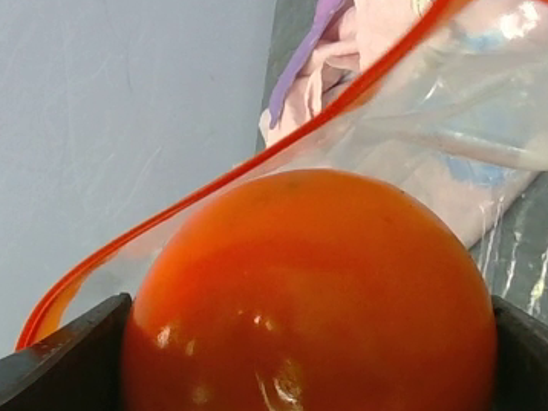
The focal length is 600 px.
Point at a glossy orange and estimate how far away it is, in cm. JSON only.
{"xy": [311, 341], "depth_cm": 10.1}
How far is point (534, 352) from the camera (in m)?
0.109
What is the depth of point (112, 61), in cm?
70.7
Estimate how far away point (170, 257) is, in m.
0.114
